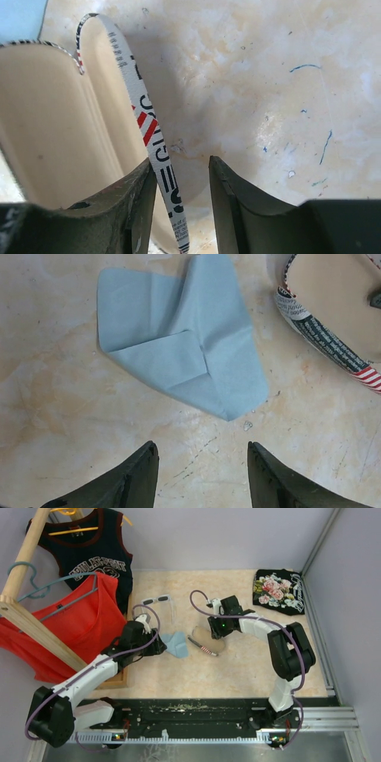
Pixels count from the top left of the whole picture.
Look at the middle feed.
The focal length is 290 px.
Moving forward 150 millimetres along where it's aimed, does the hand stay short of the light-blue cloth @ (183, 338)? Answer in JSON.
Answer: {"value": false}
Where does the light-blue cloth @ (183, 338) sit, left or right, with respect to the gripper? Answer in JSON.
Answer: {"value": "left"}
